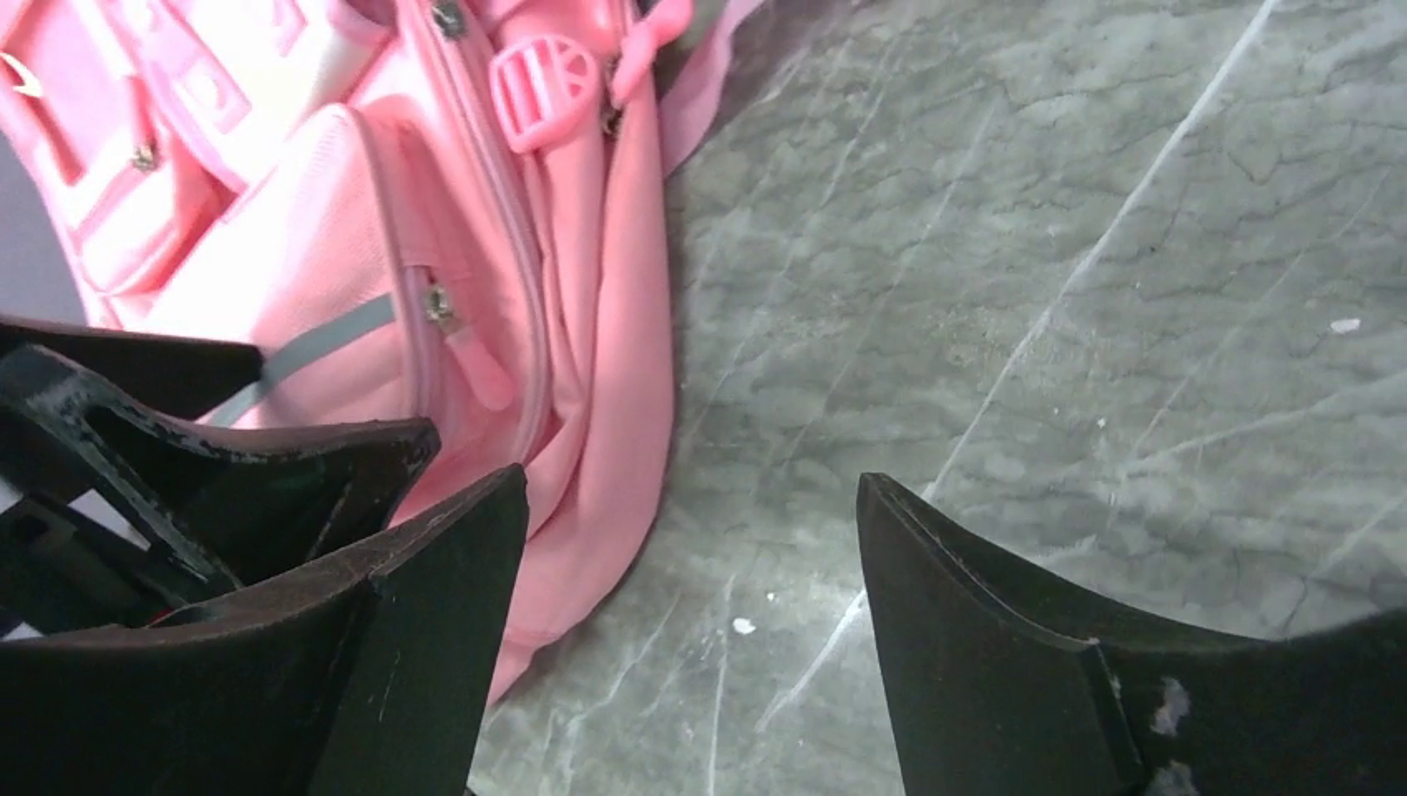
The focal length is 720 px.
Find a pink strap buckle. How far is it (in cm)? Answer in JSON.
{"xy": [545, 73], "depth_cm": 23.8}
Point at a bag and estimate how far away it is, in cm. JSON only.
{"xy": [349, 178], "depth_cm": 24.3}
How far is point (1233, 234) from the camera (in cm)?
15.4
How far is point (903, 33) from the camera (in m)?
0.20
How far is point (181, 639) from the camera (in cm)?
6.0
